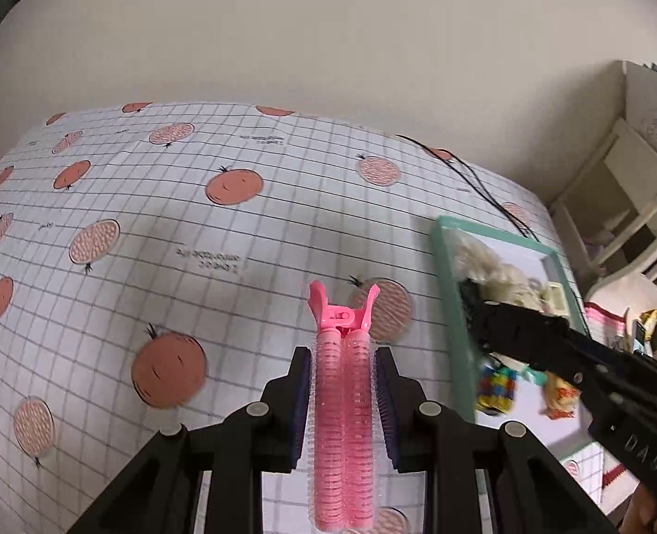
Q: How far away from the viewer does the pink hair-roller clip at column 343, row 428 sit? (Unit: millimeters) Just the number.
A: 91
